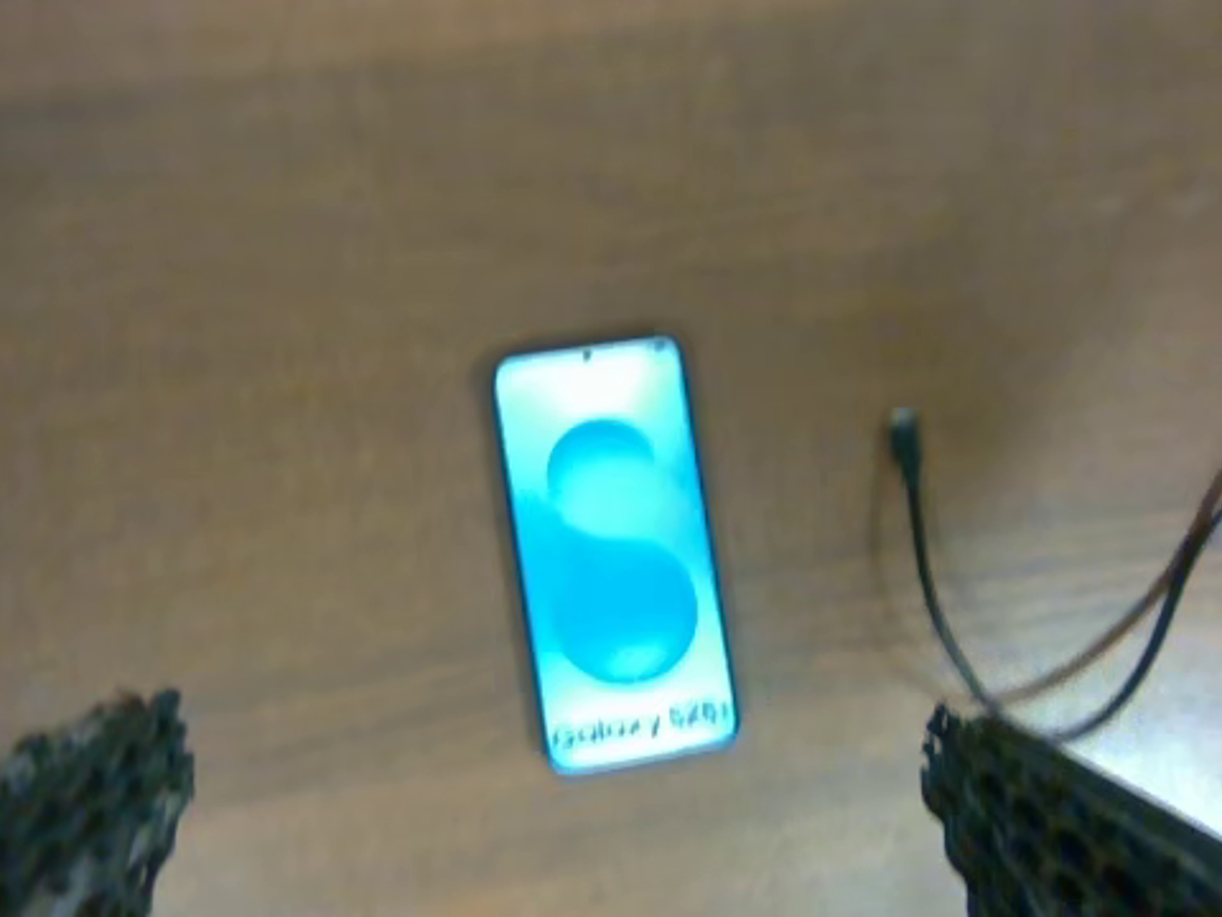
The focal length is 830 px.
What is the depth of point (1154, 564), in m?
0.348
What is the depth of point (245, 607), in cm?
31.0
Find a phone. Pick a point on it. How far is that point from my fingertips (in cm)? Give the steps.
Where the fingertips would meet: at (565, 752), depth ≈ 9.5 cm
Phone: at (599, 444), depth ≈ 31.9 cm
Ahead = object depth - fingertip depth = 31.9 - 9.5 = 22.4 cm
Right of the fingertips ≈ 1.1 cm
Down from the fingertips ≈ -4.0 cm
Straight-line distance = √(ahead² + right² + down²) = √(22.4² + 1.1² + (-4.0)²) = 22.8 cm
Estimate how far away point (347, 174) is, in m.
0.326
